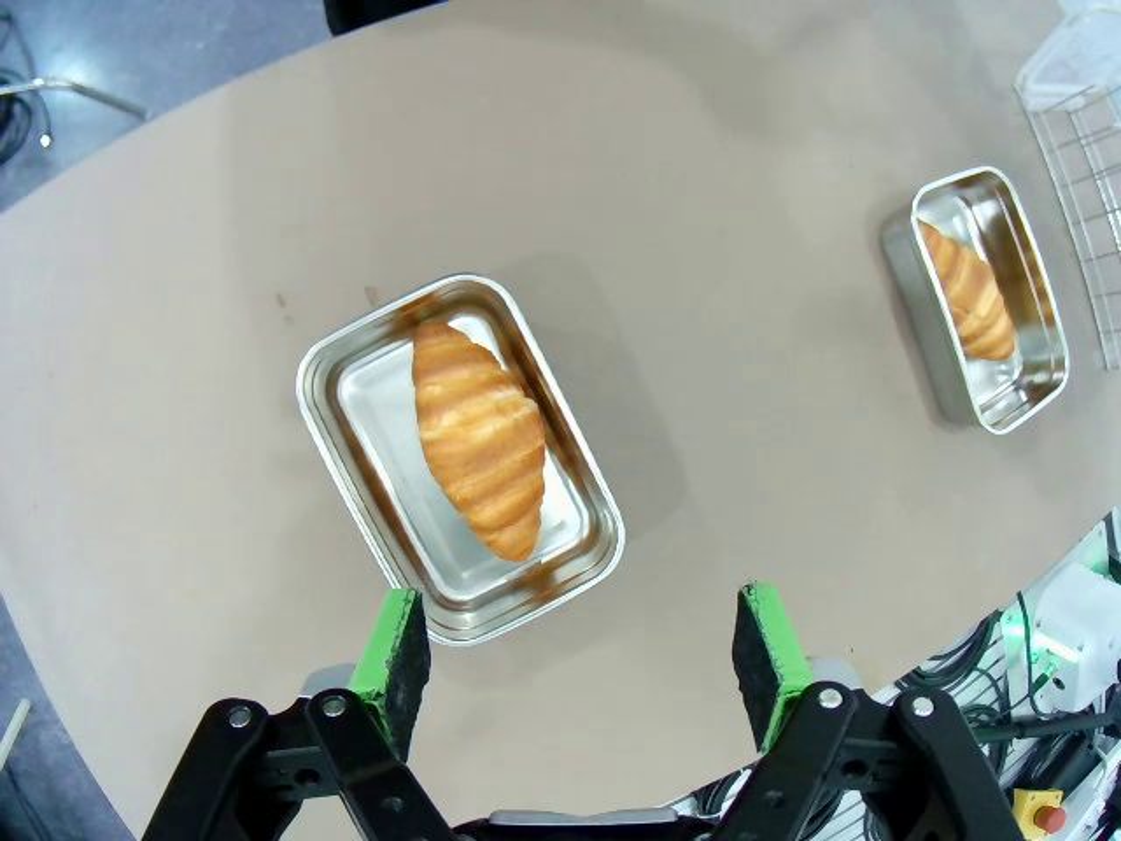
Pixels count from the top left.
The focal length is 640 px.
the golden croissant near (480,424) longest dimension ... 0.12 m.
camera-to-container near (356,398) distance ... 0.37 m.
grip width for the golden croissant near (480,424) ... 0.07 m.
